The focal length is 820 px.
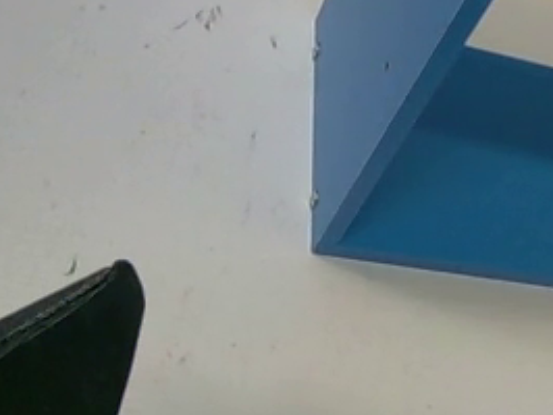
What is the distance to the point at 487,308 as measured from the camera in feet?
1.701

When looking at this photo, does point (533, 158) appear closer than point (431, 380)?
No

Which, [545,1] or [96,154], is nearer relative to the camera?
[96,154]

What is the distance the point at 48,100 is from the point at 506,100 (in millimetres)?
326

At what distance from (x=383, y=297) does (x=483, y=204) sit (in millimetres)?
106

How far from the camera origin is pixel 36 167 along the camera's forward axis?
1.619 ft

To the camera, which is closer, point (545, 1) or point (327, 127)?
point (327, 127)

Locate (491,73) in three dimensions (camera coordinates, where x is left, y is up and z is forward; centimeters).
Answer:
(-16.8, 10.5, 61.9)

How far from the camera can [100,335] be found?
0.137 meters

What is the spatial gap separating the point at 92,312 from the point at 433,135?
0.464 m

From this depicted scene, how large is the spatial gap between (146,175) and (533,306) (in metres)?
0.264

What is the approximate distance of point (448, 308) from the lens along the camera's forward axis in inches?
20.12

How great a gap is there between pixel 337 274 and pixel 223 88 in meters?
0.152

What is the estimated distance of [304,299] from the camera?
491 mm

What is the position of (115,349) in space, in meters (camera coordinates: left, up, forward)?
(0.027, -0.024, 0.144)

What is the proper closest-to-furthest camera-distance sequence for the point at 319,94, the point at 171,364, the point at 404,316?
the point at 171,364, the point at 404,316, the point at 319,94

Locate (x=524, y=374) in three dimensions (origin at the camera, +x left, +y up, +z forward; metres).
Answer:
(-0.157, -0.106, 0.500)

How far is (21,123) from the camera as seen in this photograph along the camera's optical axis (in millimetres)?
506

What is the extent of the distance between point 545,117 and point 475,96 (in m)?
0.061

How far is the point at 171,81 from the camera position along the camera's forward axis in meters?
0.550

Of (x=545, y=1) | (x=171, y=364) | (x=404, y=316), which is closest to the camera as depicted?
(x=171, y=364)

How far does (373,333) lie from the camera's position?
19.28 inches

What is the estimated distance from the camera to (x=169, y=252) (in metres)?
0.485
